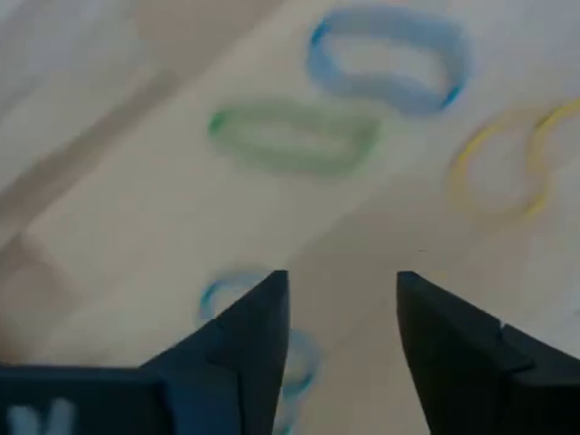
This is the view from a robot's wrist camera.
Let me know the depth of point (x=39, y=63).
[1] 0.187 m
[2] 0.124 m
1
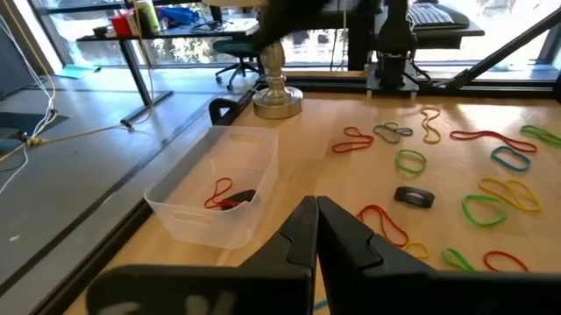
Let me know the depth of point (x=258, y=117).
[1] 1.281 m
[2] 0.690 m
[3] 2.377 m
2
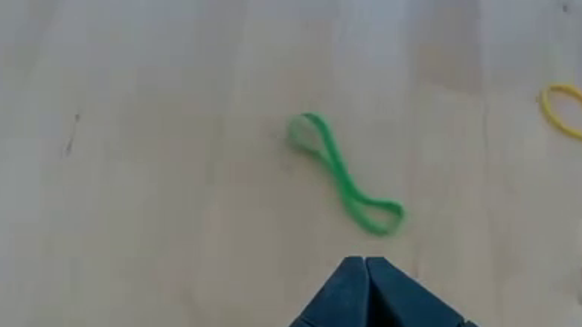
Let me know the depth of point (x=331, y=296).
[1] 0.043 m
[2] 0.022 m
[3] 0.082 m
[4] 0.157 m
3
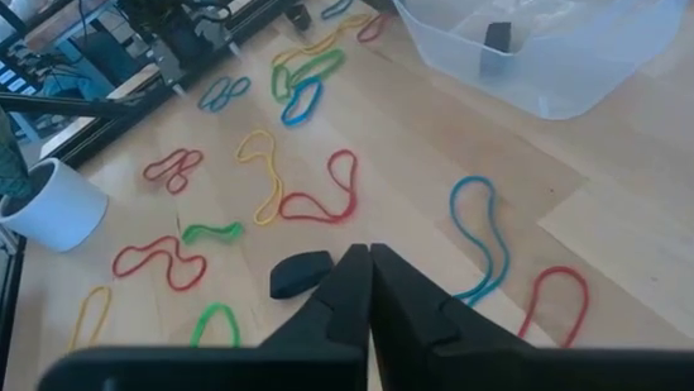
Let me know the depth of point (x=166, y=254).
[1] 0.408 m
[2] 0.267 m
1
